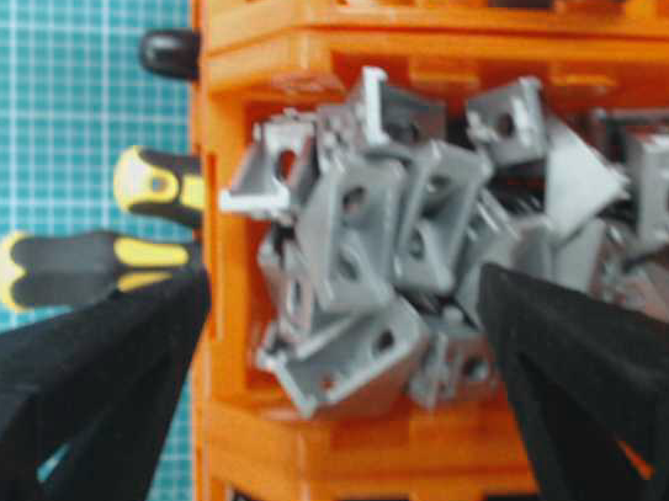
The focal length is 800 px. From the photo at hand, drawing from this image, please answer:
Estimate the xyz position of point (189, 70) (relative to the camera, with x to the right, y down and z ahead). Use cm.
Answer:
(-5.3, -6.6, 29.4)

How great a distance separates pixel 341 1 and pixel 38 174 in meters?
0.293

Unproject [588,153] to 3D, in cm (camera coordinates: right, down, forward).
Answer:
(6.8, -2.6, 21.4)

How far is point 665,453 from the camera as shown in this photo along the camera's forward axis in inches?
3.25

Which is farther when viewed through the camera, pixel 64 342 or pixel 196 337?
pixel 196 337

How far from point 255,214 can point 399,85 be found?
51 mm

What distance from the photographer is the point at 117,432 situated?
0.404ft

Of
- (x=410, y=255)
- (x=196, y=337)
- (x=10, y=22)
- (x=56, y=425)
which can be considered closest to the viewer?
(x=56, y=425)

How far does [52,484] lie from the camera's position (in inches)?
4.58

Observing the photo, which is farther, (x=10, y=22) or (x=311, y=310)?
(x=10, y=22)

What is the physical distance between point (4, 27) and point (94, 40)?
0.047m

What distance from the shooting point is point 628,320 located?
0.111 metres

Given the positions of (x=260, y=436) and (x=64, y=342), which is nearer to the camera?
(x=64, y=342)

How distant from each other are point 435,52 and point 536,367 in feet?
0.308

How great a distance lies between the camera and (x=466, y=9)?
0.195 metres

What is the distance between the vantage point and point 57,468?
11.8cm

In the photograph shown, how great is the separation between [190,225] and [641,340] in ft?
0.706

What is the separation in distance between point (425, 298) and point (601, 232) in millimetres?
50

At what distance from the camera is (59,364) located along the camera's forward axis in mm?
94

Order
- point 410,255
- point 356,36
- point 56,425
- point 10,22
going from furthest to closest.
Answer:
point 10,22
point 410,255
point 356,36
point 56,425

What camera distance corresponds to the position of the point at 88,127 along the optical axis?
0.437m

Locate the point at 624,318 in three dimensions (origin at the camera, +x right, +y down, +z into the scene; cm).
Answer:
(4.0, 0.9, 11.2)

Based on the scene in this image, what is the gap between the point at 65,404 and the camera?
91mm
